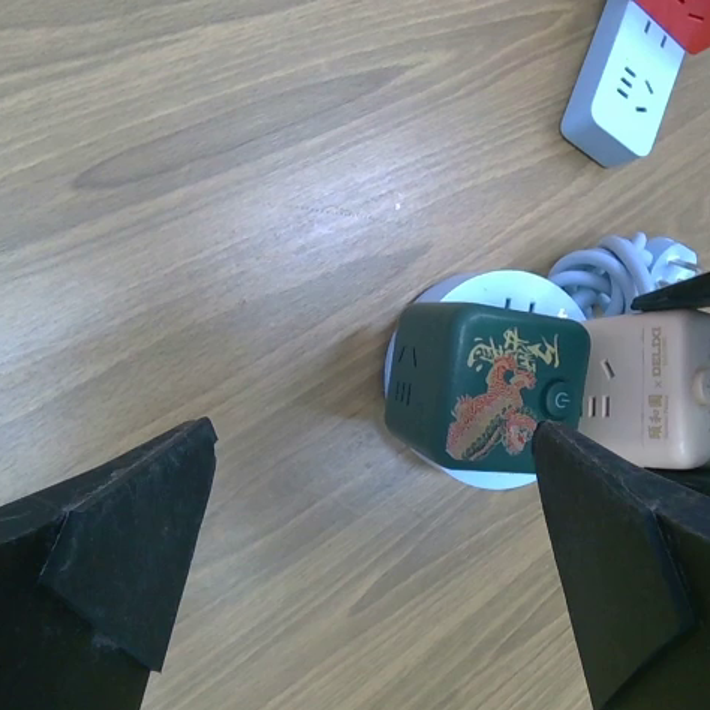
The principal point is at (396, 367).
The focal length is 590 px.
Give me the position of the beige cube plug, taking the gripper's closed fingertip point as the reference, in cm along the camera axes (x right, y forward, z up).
(10.0, 4.8, 1.1)

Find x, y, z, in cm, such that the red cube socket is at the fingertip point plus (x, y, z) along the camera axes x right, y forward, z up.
(16.0, 14.5, 19.1)

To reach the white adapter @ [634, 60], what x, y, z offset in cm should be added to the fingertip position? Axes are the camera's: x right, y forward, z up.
(12.8, 14.9, 17.4)

